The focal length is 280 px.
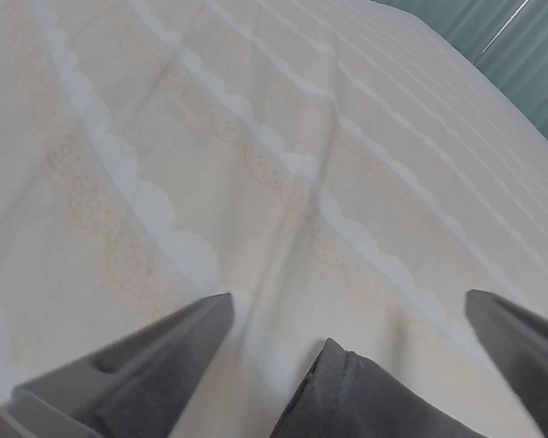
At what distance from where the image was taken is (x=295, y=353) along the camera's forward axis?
0.108 metres

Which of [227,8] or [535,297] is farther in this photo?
[227,8]

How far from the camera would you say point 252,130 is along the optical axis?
159 mm

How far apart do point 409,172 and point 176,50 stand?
196 mm

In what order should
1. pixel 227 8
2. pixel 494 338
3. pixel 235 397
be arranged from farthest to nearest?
pixel 227 8, pixel 235 397, pixel 494 338

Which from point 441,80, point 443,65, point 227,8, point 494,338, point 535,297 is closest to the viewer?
point 494,338

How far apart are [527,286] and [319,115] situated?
0.234 m

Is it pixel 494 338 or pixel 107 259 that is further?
pixel 107 259

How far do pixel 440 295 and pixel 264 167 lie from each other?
5.00 inches

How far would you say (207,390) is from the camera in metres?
0.092

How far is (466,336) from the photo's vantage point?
135 millimetres

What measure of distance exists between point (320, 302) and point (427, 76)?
0.434 meters

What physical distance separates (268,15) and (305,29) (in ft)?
0.151

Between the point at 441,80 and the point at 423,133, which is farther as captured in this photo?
the point at 441,80

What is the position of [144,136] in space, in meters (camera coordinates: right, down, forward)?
(-0.065, -0.038, 0.132)

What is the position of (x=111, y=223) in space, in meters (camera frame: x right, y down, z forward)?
(-0.065, 0.004, 0.108)

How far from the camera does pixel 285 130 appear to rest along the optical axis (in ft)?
0.552

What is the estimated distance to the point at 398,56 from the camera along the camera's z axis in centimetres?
36.3

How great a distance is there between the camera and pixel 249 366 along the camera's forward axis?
0.329 feet

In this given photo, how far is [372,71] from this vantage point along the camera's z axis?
0.907 feet

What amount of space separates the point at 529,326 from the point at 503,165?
0.363 meters

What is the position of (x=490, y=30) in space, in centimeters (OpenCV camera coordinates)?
(99.2, -87.9, 83.5)

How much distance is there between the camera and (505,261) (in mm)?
184
